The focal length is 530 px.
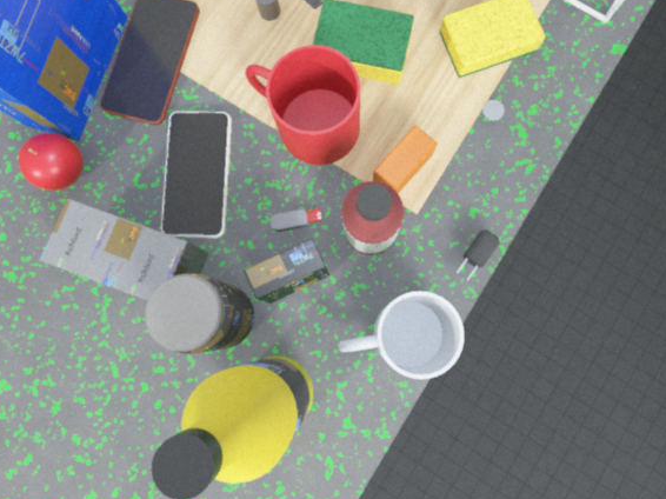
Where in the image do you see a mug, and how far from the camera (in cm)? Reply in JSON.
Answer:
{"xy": [415, 336], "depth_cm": 55.2}

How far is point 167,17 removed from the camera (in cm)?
61.1

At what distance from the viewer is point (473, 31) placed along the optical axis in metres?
0.569

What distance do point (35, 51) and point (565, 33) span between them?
1.810 feet

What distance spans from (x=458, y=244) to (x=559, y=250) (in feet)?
3.050

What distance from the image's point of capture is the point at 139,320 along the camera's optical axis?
0.571 metres

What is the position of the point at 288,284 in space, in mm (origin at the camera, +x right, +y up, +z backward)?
(-40, -32, -488)

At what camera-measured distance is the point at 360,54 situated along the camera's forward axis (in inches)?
22.17

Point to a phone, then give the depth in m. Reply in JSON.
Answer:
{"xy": [197, 174], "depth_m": 0.584}

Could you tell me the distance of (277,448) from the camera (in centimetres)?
35.5

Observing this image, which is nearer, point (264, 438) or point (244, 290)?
point (264, 438)

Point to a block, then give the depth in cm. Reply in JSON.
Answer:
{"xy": [405, 159], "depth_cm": 54.0}

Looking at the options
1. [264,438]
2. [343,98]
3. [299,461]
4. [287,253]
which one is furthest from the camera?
[343,98]

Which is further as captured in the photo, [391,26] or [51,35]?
[391,26]

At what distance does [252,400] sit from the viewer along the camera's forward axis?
34.4cm

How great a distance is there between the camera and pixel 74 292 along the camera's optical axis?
22.80 inches

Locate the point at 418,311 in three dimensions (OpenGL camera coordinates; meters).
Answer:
(0.089, -0.065, -0.556)

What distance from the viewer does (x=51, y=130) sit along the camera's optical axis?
587 millimetres

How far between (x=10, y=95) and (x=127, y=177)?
5.41 inches

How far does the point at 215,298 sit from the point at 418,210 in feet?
0.810
